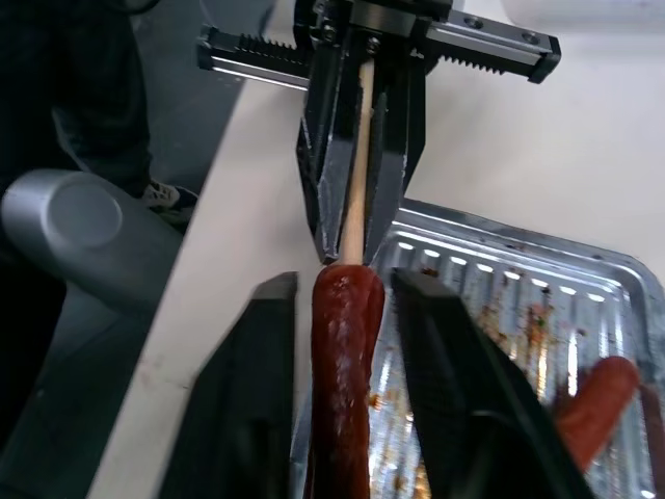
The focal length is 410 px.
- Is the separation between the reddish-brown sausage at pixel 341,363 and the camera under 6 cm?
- no
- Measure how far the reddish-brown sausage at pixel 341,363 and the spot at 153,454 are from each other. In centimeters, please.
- About 11.0 cm, straight-line.
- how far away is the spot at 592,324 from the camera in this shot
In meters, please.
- 0.169 m.
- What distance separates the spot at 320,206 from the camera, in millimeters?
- I'd say 102 mm.
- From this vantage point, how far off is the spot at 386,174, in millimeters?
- Maybe 107 mm.
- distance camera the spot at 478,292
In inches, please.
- That's 7.0 in.
